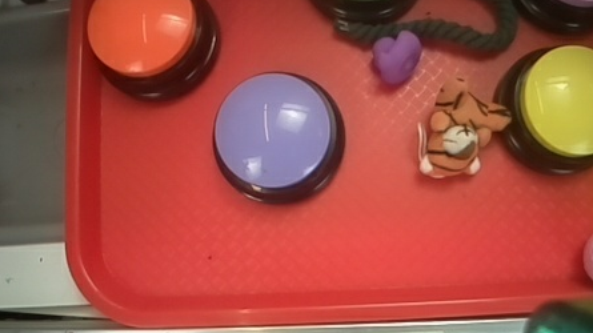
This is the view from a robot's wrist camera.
(1) Which would turn out longer in real life, the lavender-blue domed button or the small lumpy purple toy seen at (x=395, y=57)?
Solution: the lavender-blue domed button
(2) In the wrist camera image, does the small lumpy purple toy seen at (x=395, y=57) need to be moved right or left to be at the red plastic tray seen at (x=183, y=275)?
Solution: left
(3) Can you tell me if the orange striped tiger toy seen at (x=457, y=128) is right or left of the lavender-blue domed button in this shot?
Solution: right
(4) When the lavender-blue domed button is moved to the red plastic tray seen at (x=183, y=275), is the motion up or down in the image?
Solution: down
